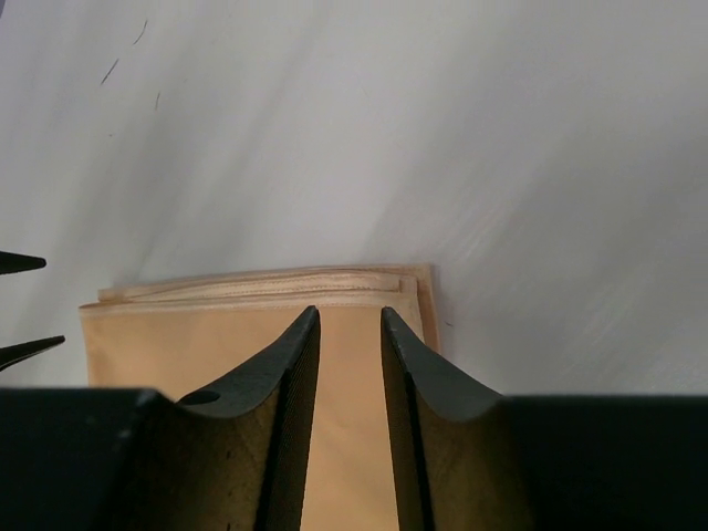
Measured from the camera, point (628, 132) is 14.9 cm away.
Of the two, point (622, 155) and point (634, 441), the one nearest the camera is point (634, 441).
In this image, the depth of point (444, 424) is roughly 4.3 cm.
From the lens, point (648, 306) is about 14.5 cm away.
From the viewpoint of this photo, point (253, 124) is 23.7 cm away.
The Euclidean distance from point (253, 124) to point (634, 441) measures 23.7 cm.
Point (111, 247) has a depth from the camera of 30.6 cm.
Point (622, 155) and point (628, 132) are 0.8 cm apart.
